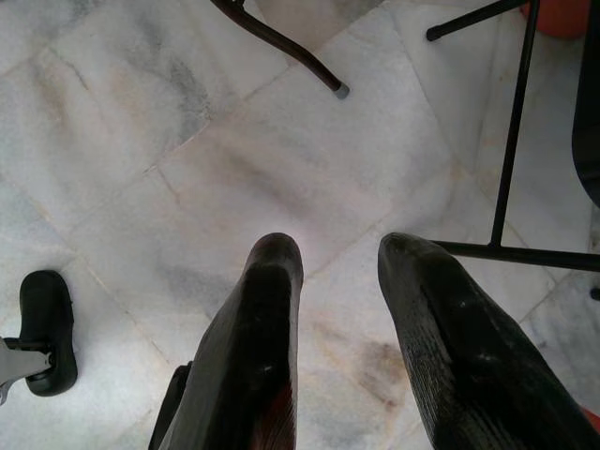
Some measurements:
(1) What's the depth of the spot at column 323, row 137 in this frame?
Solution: 69.4cm
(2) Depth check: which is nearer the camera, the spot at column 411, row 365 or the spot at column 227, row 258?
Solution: the spot at column 411, row 365
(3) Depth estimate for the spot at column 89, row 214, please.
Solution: 64.0cm
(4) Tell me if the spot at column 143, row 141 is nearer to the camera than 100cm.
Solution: yep
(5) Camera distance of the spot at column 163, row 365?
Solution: 63.6cm
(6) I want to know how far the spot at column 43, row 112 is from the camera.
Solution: 64.5cm
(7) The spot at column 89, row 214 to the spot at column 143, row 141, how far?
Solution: 15.5cm
